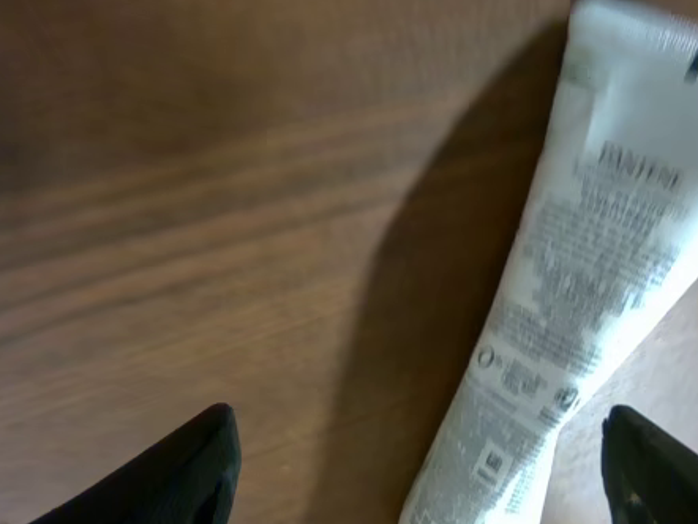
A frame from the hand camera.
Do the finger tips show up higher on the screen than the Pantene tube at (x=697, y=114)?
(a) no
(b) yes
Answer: (a) no
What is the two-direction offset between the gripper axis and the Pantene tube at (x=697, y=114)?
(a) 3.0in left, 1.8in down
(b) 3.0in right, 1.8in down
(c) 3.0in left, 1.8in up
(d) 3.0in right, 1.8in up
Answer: (d) 3.0in right, 1.8in up
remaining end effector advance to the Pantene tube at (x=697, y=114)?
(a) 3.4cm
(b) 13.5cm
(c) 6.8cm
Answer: (c) 6.8cm
